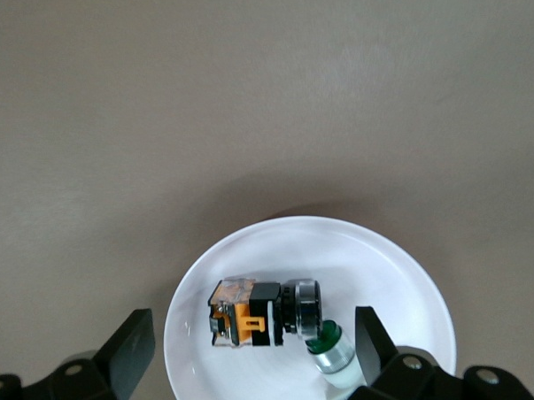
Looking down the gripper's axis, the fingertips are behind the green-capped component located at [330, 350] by 0.041 m.
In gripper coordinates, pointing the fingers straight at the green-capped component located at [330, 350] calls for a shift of 0.045 m right and 0.045 m down.
